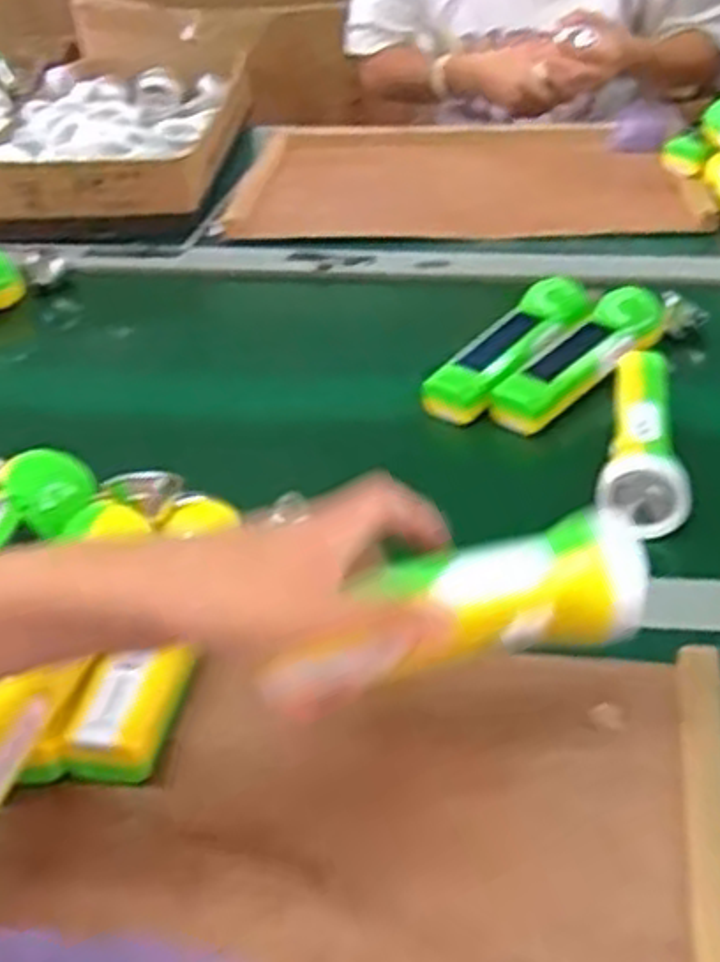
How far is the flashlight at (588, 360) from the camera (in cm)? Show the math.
Opposite edges: (494, 422), (661, 296)
True span ≈ 15.9 cm
Span in pixels = √((661 − 494)² + (422 − 296)²) = 209 px
Focal length ≈ 1090 px
Depth = focal length × true span ÷ span in pixels = 1090 × 15.9 ÷ 209 = 82.9 cm
